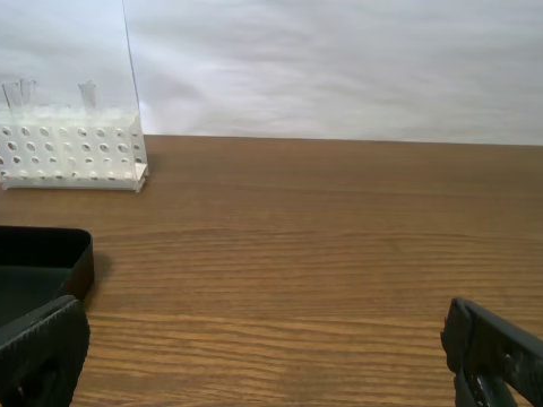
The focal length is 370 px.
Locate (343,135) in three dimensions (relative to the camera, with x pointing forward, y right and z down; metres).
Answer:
(0.625, 0.120, -0.115)

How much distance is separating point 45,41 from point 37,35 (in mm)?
12

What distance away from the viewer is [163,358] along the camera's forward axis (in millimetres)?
269

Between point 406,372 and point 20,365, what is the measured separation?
0.862ft

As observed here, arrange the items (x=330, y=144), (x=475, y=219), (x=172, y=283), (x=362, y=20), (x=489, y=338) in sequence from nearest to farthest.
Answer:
(x=489, y=338) → (x=172, y=283) → (x=475, y=219) → (x=362, y=20) → (x=330, y=144)

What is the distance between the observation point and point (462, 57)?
55.6 centimetres

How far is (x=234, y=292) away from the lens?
1.074ft

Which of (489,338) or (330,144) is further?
(330,144)

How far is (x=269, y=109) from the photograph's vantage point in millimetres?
600

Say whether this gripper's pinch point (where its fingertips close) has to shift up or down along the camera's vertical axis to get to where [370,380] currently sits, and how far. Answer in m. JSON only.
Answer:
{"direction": "down", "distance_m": 0.096}

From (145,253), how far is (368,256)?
0.737ft

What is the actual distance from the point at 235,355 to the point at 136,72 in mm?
470

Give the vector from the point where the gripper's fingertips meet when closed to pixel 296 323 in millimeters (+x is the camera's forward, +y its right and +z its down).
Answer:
(204, 22, 69)

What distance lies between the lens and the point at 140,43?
54.7cm

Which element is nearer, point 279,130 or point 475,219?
point 475,219

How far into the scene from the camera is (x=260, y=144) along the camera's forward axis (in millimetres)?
599

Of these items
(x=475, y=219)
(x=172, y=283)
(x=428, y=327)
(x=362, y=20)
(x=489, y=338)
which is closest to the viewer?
(x=489, y=338)

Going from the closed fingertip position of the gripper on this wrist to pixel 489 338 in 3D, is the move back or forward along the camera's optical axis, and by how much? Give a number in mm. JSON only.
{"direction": "back", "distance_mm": 22}

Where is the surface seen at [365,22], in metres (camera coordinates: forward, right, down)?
(0.531, 0.135, -0.260)

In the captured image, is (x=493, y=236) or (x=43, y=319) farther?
(x=493, y=236)

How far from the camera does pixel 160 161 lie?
53.8 centimetres

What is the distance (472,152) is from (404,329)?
0.414 meters

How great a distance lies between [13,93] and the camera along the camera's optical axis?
583mm

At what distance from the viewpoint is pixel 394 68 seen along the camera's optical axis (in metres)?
0.566

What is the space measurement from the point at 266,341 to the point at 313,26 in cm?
44.6

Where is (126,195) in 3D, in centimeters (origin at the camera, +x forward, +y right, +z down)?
(45.8, -18.2, -1.1)

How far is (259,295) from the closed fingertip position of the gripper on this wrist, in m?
0.235
